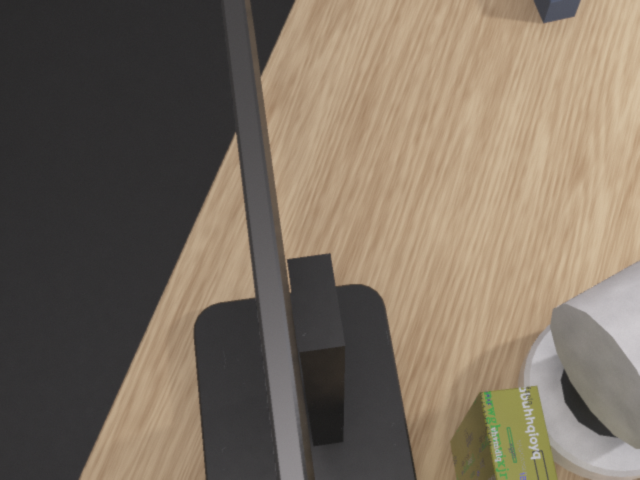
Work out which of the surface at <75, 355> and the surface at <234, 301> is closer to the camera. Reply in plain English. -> When the surface at <75, 355> and the surface at <234, 301> are compared by distance to the camera, the closer is the surface at <234, 301>.
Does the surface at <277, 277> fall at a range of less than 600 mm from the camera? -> yes
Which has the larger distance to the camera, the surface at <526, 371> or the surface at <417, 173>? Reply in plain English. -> Of the two, the surface at <526, 371> and the surface at <417, 173>, the farther is the surface at <417, 173>.
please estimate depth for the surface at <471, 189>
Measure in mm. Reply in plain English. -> The surface at <471, 189> has a depth from the camera of 819 mm.
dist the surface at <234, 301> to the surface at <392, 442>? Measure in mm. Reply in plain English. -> The vector from the surface at <234, 301> to the surface at <392, 442> has a length of 184 mm.
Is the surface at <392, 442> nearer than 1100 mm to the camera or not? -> yes
